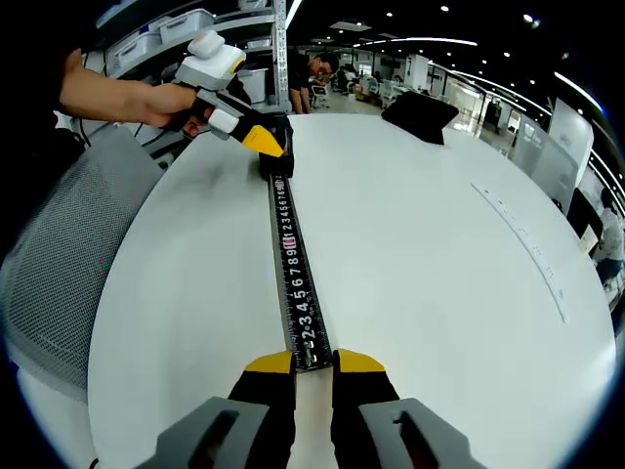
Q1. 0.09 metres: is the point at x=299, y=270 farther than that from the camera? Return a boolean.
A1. True

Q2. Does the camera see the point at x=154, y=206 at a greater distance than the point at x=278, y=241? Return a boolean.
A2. True

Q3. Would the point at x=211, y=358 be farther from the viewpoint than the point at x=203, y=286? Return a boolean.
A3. False

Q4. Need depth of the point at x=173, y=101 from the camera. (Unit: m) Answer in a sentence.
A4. The distance between the camera and the point at x=173, y=101 comes out to 0.142 metres.

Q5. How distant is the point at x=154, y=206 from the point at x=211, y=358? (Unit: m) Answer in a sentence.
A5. A string stretched from the point at x=211, y=358 to the point at x=154, y=206 would measure 0.252 metres.

